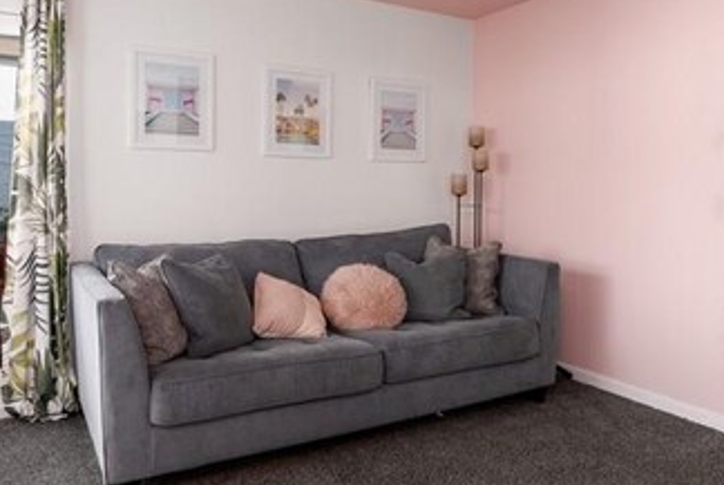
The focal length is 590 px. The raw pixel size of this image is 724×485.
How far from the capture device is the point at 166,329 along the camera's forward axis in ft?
7.68

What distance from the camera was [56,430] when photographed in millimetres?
2716

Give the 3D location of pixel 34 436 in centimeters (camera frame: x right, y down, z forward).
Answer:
(-152, 90, 263)

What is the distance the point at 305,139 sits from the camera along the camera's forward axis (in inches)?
144

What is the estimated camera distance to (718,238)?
3.08 m

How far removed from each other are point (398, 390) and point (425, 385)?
157 millimetres

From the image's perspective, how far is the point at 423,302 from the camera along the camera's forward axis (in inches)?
128

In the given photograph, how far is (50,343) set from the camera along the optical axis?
280 cm

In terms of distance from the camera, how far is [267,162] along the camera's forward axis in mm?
3529

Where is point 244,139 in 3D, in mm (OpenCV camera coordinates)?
(-713, -616, 3432)

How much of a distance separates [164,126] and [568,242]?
2.52m

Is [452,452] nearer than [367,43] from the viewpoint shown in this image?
Yes

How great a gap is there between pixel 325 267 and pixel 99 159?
4.44 feet

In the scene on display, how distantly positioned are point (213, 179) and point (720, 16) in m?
2.70

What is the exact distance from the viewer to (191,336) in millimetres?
2469

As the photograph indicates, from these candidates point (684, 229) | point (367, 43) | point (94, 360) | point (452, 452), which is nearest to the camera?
point (94, 360)

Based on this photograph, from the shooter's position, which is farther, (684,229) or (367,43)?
(367,43)

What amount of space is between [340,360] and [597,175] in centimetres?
199

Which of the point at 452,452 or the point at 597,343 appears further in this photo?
the point at 597,343

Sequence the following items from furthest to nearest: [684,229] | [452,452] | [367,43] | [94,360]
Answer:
[367,43] > [684,229] > [452,452] > [94,360]

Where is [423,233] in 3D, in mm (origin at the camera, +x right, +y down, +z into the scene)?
(364, -65, 3800)

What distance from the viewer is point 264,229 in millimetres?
3549

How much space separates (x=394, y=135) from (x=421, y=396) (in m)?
1.86
